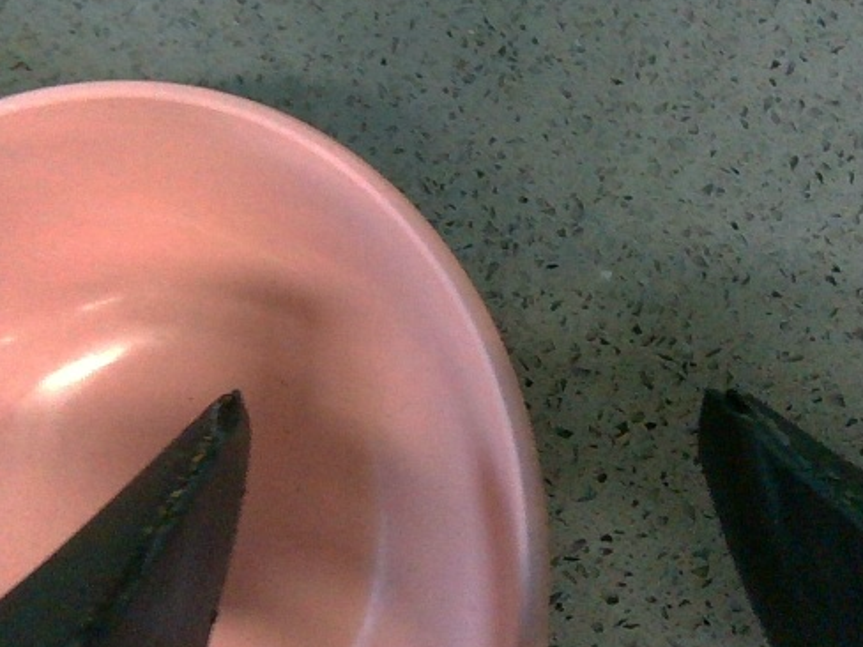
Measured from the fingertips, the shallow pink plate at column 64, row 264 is 8.4 cm away.
